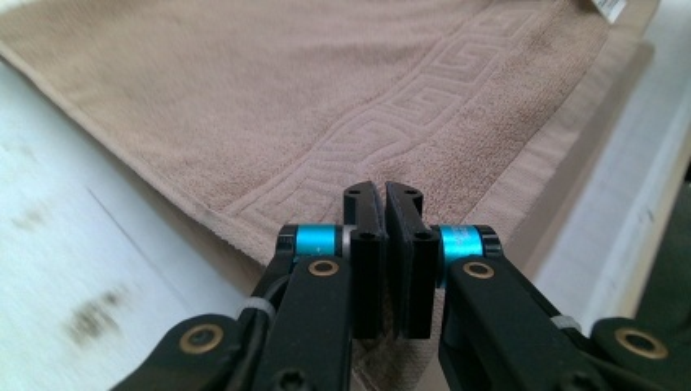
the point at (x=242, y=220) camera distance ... 16.3 centimetres
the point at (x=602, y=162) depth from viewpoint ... 21.3 centimetres
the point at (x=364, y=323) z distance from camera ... 8.4 centimetres
